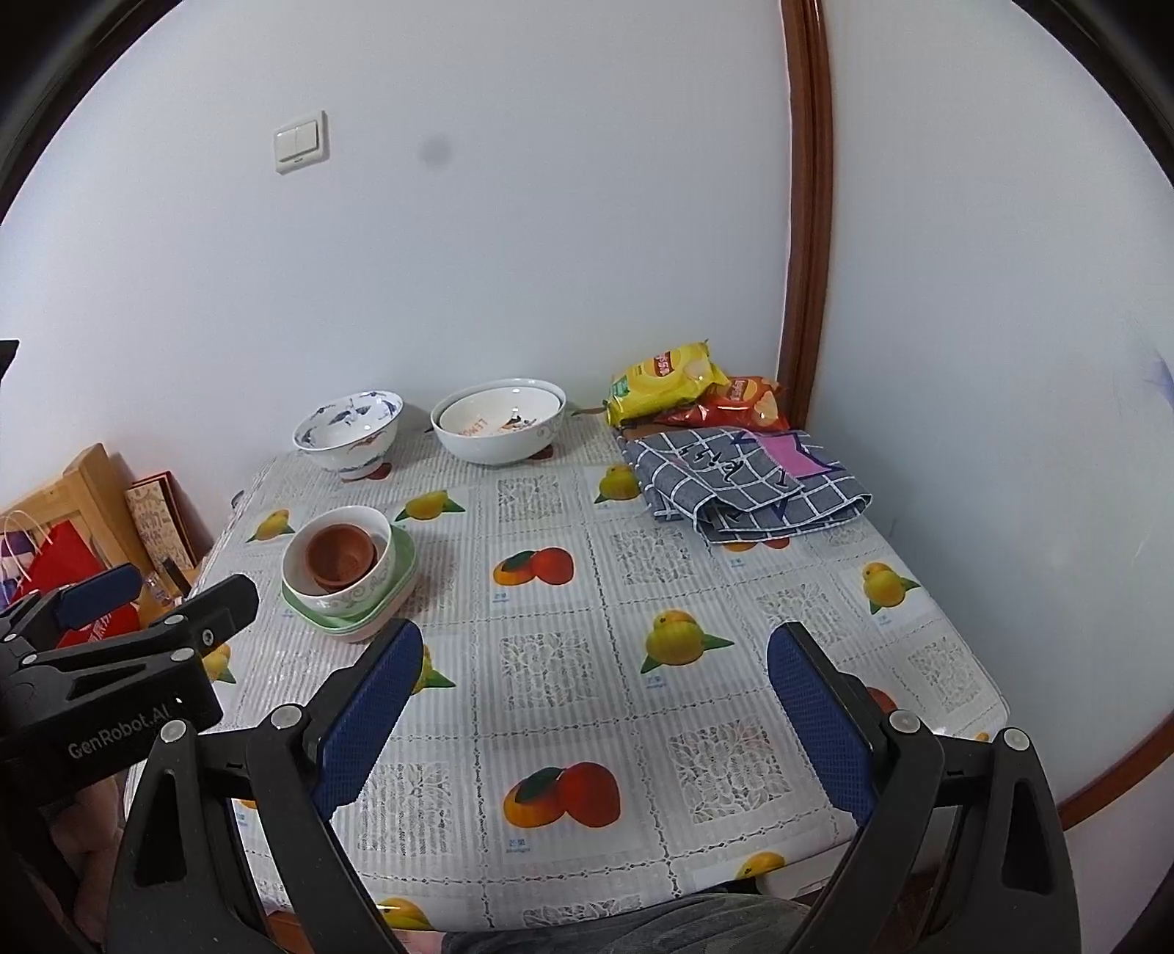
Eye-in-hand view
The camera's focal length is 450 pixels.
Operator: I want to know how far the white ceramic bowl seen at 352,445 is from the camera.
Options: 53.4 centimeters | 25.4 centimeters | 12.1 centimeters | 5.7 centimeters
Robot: 53.4 centimeters
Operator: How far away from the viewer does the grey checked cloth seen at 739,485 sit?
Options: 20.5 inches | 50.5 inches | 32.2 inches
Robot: 20.5 inches
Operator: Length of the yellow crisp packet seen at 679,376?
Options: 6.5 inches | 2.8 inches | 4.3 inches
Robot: 6.5 inches
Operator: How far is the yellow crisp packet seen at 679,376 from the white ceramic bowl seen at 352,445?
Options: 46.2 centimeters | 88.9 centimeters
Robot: 46.2 centimeters
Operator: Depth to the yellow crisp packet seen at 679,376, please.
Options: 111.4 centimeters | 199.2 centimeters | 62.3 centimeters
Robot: 62.3 centimeters
